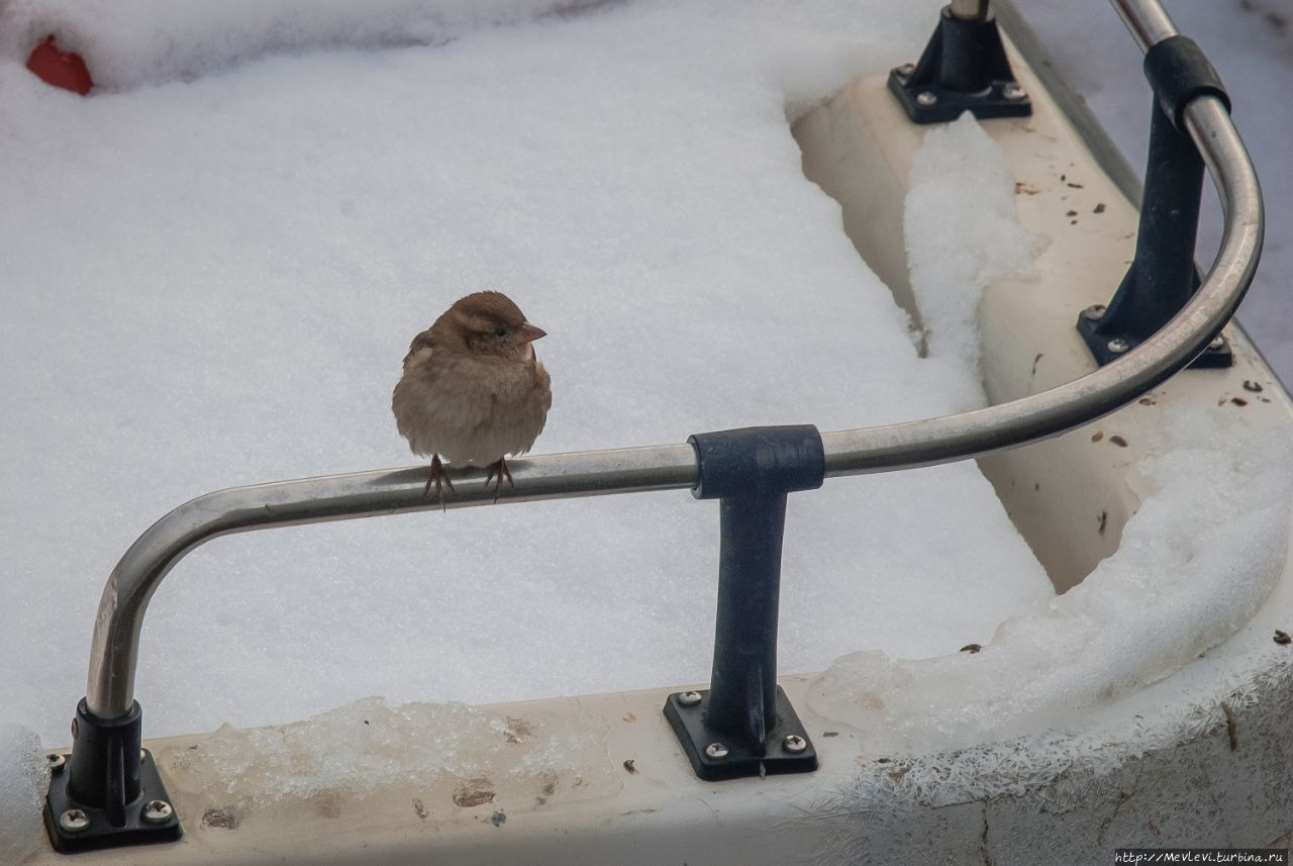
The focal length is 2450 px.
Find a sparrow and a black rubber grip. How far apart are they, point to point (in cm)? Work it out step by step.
Sparrow: at (474, 388), depth ~ 118.6 cm
Black rubber grip: at (1181, 77), depth ~ 139.1 cm
Offset across the image ~ 42.6 cm
Depth offset = 139.1 - 118.6 = 20.5 cm
Distance = sqrt(offset across the image**2 + depth offset**2) = sqrt(42.6**2 + 20.5**2) = 47.3 cm
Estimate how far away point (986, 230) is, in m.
1.64
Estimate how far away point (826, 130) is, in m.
1.87
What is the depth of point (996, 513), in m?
1.54
